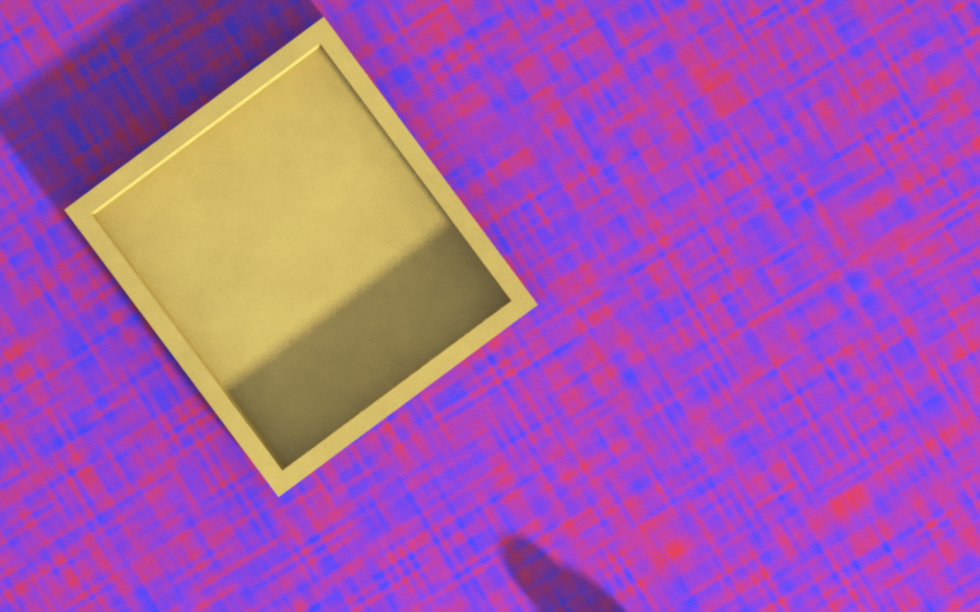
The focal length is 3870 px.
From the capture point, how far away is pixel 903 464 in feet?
4.053

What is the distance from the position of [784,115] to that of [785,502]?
0.405 ft

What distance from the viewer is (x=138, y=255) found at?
1.230 metres

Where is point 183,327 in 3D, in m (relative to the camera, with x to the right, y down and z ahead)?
(-0.097, 0.007, 1.231)

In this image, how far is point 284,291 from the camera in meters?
1.231

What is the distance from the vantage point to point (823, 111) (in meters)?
1.233

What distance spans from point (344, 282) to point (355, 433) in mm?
49

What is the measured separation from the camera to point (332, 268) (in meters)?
1.231

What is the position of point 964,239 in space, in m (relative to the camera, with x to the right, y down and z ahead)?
(0.151, -0.021, 1.234)

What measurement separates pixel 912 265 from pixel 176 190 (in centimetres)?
23.5

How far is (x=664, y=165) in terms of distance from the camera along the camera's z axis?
4.045 feet

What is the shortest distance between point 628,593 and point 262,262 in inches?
6.21

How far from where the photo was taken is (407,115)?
123.2 centimetres

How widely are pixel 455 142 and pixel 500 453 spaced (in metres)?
0.100

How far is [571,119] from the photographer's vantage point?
123.3 centimetres

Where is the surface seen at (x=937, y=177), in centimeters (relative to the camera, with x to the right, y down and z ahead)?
(14.3, -4.1, 123.3)

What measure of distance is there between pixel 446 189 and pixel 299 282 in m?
0.057

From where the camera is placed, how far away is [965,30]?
123.2 centimetres
